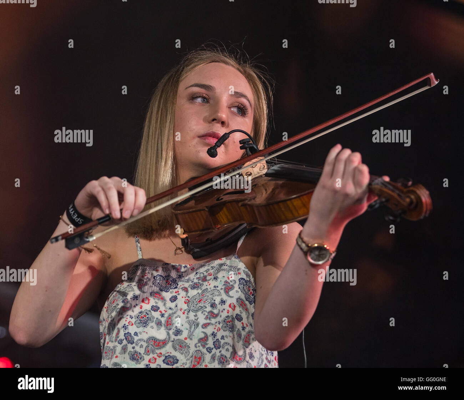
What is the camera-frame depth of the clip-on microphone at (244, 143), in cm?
139.1
